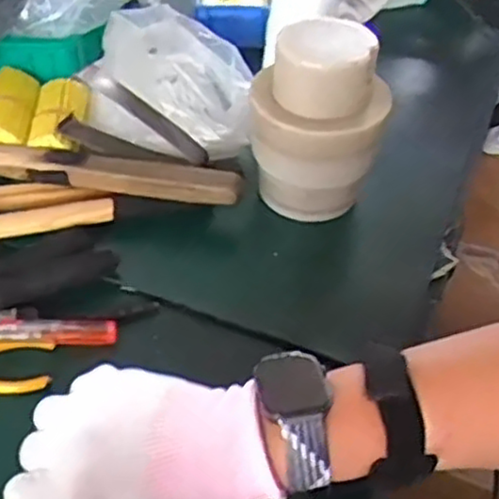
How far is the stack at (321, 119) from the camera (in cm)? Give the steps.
Endpoints: (318, 17), (318, 222)
Real span ≈ 16.7 cm
Span in the image = 222 - 17 = 205 px
Focal length ≈ 720 px
Depth = focal length * real span / span in the image = 720 * 16.7 / 205 = 58.7 cm
